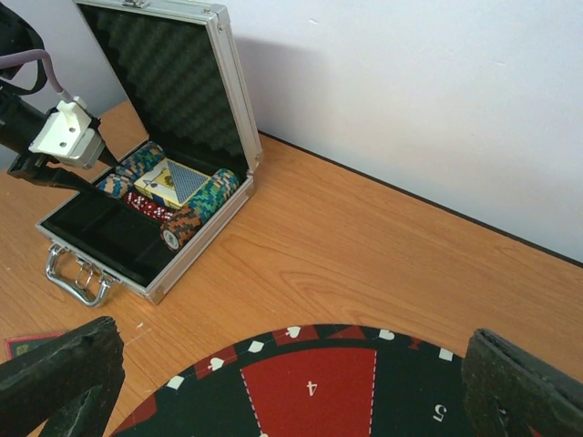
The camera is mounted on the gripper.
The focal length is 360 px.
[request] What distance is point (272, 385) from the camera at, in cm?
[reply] 33.7 cm
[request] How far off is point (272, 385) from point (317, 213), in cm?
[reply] 22.6 cm
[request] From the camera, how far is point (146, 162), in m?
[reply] 0.520 m
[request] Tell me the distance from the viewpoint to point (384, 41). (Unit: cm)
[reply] 38.9 cm
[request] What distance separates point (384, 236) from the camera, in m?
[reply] 0.449 m
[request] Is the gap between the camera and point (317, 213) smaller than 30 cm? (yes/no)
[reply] no
